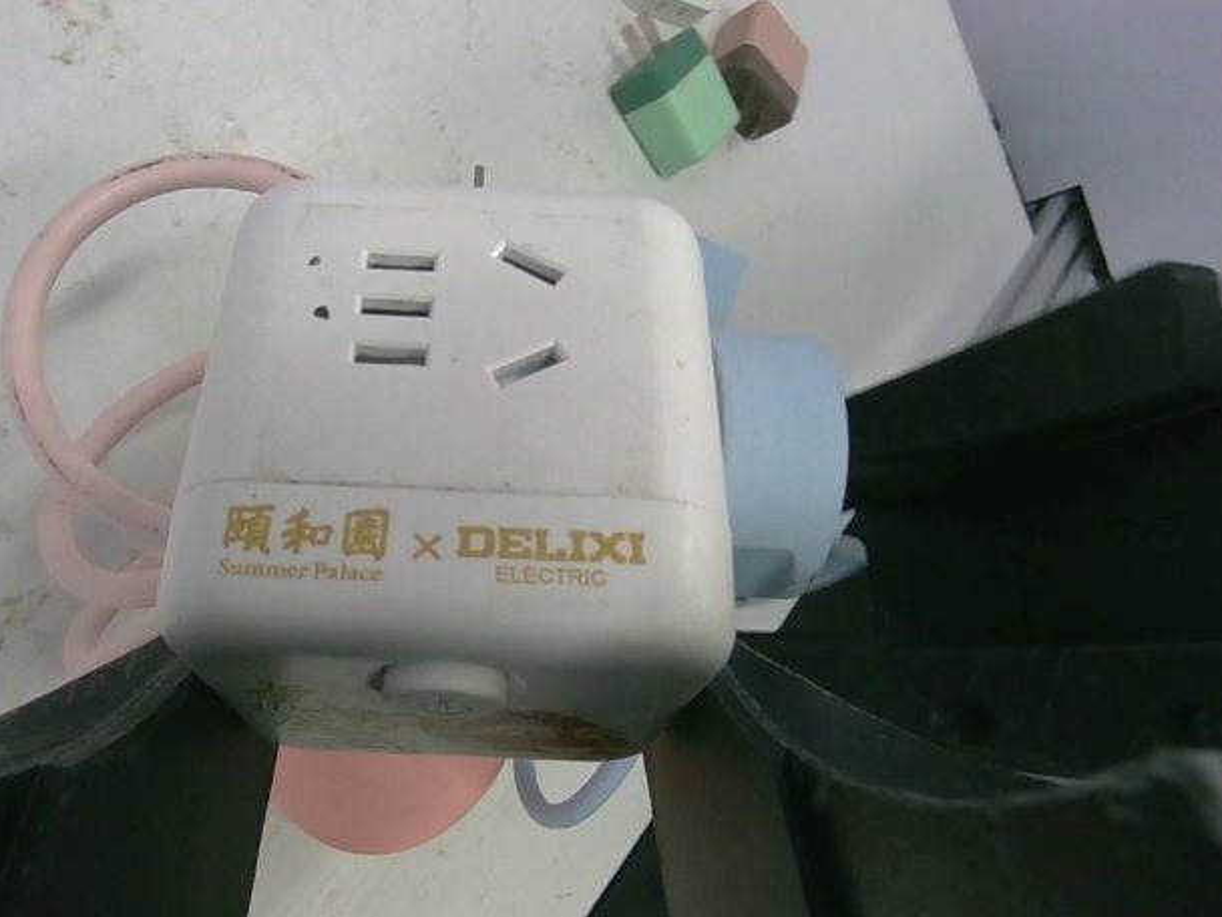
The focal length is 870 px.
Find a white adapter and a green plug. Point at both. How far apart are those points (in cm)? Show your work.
White adapter: at (445, 588), depth ≈ 7.9 cm
Green plug: at (670, 95), depth ≈ 35.3 cm
Gap in the image plane ≈ 18.7 cm
Depth gap = 35.3 - 7.9 = 27.4 cm
Total distance = √(gap in the image plane² + depth gap²) = √(18.7² + 27.4²) = 33.2 cm
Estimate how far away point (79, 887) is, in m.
0.074
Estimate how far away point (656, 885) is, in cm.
35.9
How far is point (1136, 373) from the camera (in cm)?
13.6
